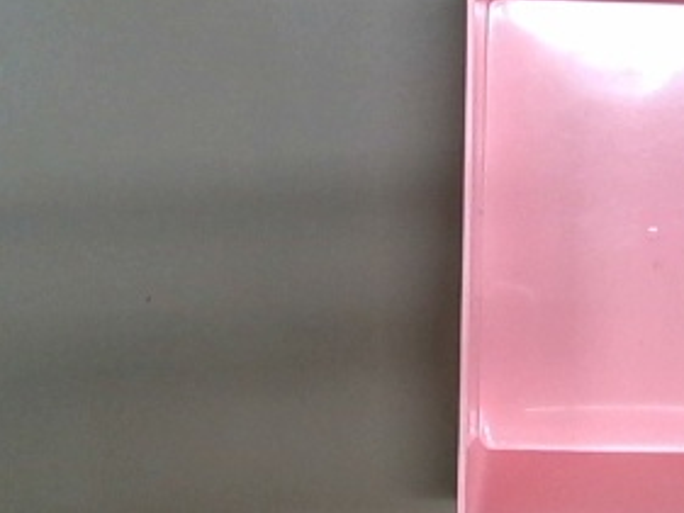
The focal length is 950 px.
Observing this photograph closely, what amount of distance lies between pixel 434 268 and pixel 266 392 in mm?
141

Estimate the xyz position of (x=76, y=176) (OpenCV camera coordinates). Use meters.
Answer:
(-0.168, -0.053, 0.637)

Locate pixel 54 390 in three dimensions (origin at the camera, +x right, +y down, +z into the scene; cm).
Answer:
(-18.8, 8.8, 67.0)

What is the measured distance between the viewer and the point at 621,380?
611 mm

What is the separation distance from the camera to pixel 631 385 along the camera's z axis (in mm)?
610

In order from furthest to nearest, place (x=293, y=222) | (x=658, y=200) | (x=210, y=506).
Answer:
(x=210, y=506)
(x=293, y=222)
(x=658, y=200)

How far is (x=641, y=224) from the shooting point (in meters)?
0.586

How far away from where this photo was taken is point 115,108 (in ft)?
2.046

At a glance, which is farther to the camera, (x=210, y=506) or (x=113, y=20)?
(x=210, y=506)

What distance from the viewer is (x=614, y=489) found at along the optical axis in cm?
57.7

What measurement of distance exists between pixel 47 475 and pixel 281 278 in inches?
8.43

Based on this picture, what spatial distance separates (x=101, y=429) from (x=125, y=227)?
0.140 m

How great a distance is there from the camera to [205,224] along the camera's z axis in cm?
63.1

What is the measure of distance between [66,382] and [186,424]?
0.084 metres

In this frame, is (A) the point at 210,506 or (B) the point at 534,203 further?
(A) the point at 210,506

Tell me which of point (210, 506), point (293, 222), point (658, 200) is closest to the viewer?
point (658, 200)

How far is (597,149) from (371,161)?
0.474 ft

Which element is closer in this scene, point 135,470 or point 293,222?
point 293,222

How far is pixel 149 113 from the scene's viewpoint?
621mm

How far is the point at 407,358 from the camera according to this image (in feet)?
2.064

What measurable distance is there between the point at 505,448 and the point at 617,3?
0.989 feet

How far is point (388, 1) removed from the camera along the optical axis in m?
0.583

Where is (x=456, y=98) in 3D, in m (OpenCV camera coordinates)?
(0.073, -0.100, 0.589)
